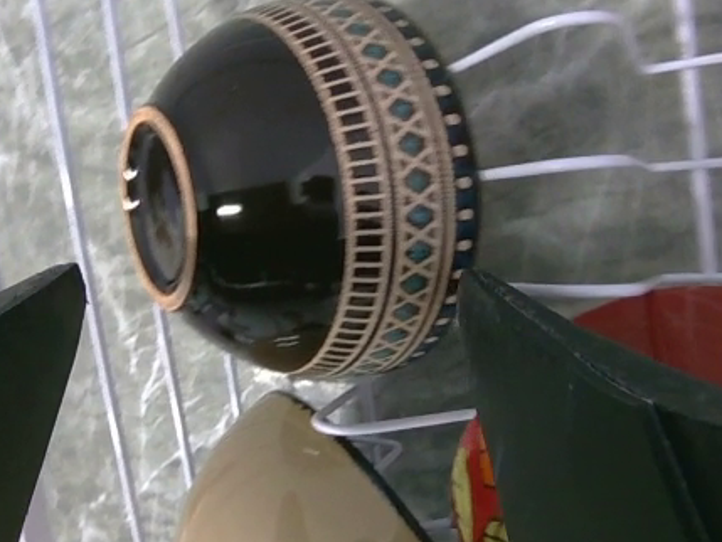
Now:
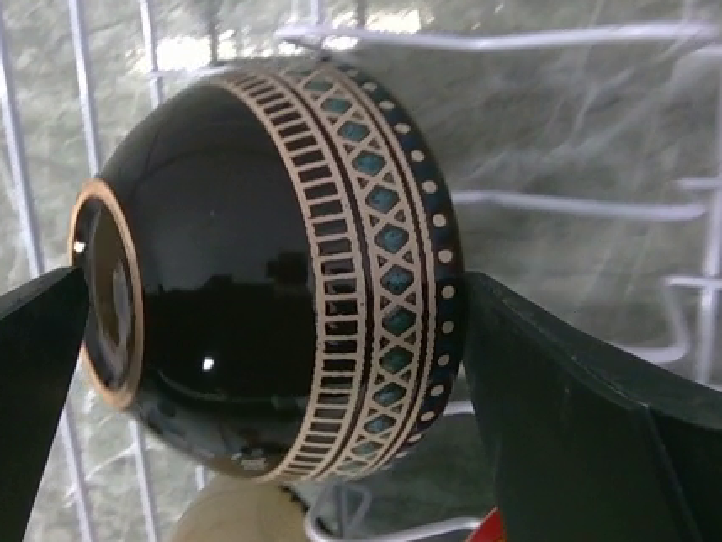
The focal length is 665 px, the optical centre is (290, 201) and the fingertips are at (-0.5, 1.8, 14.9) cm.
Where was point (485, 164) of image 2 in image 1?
[481, 103]
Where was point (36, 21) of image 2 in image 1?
[88, 44]
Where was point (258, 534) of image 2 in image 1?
[284, 452]
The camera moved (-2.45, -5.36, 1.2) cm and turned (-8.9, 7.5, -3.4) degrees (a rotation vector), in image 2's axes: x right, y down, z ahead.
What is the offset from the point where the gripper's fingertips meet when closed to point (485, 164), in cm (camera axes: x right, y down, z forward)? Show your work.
In image 1: (481, 103)
Lens distortion: small
Corrected for the turn = (481, 103) rotated by (8.9, -7.5, 3.4) degrees = (403, 8)
Parallax in y = 8 - 164 = -156 px
Pixels from centre = 8 - 201 = -193 px
Depth = (focal length × move down - pixels from centre × move ahead) / parallax = (665 × (-5.36) - (-193) × 1.2) / (-156) = (-3564.4 - (-231.6)) / (-156) = -3332.8 / (-156) = 21.4 cm
Right of the camera = (x - centre x) × depth / focal length = (485 - 290) × 21.4 / 665 = 6.3 cm
Down from the camera = (y - centre y) × depth / focal length = (164 - 201) × 21.4 / 665 = -1.2 cm
Offset = (right, down, depth) - fingertips = (6.3, -1.2, 21.4) - (-0.5, 1.8, 14.9) = (6.8, -3.0, 6.5) cm
Between the fingers? no
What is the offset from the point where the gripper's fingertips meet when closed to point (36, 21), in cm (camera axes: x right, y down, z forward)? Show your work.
In image 1: (88, 44)
Lens distortion: small
Corrected for the turn = (88, 44) rotated by (8.9, -7.5, 3.4) degrees = (-12, -98)
Parallax in y = -98 - 21 = -119 px
Pixels from centre = -98 - 201 = -299 px
Depth = (focal length × move down - pixels from centre × move ahead) / parallax = (665 × (-5.36) - (-299) × 1.2) / (-119) = (-3564.4 - (-358.8)) / (-119) = -3205.6 / (-119) = 26.9 cm
Right of the camera ≈ -10.4 cm
Down from the camera ≈ -7.4 cm
Offset = (right, down, depth) - fingertips = (-10.4, -7.4, 26.9) - (-0.5, 1.8, 14.9) = (-9.9, -9.2, 12.0) cm
Between the fingers? no
